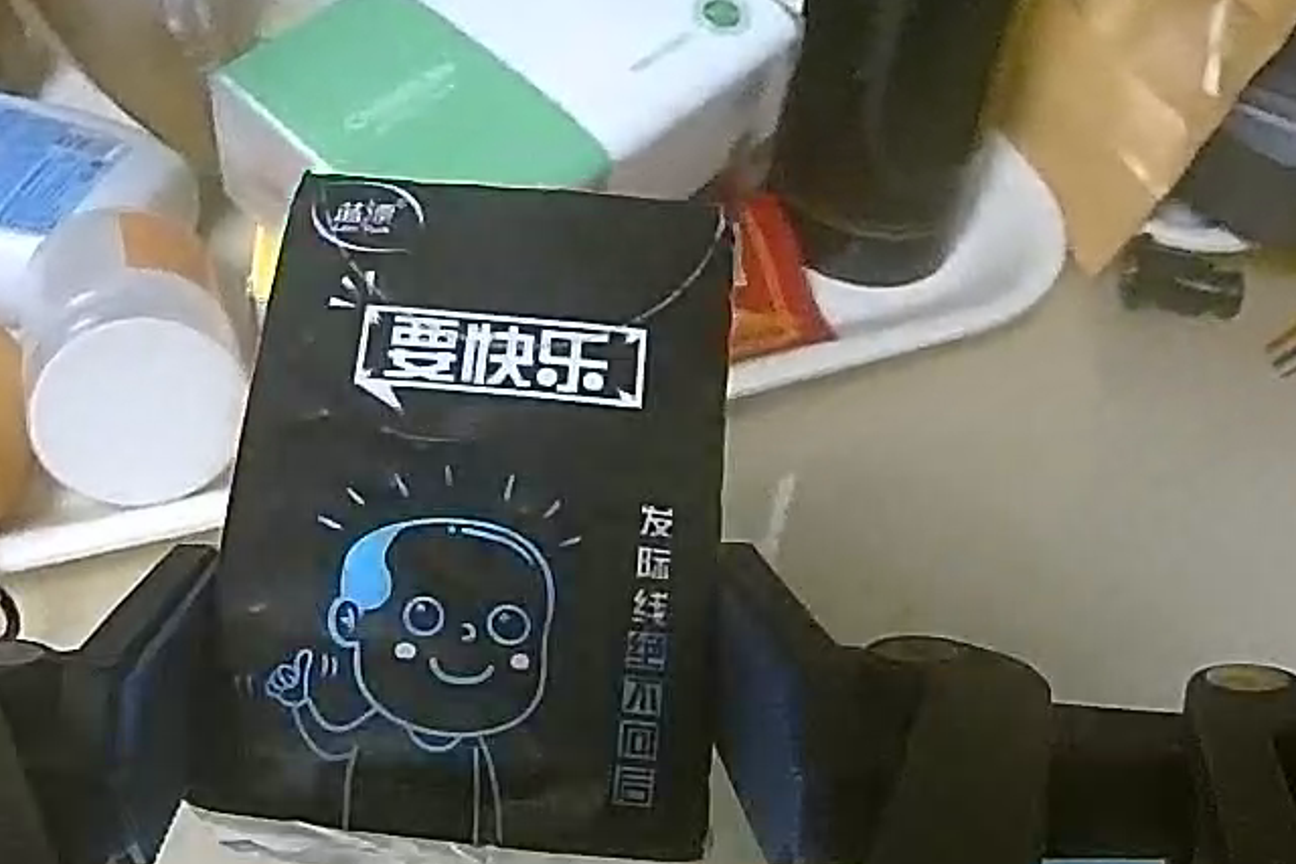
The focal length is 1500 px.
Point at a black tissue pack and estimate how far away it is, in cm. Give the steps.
Position in the image: (474, 508)
Edges: (234, 481), (720, 541)
Size in the image = sqrt((720 - 234)^2 + (541 - 481)^2) = 490 px
Real size ≈ 4.6 cm
Depth = focal length * real size / size in the image = 1500 * 4.6 / 490 = 14.1 cm
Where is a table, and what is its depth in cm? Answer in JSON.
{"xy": [1189, 488], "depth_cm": 39.3}
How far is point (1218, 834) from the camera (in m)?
0.073
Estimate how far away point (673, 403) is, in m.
0.143
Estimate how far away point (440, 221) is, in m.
0.154
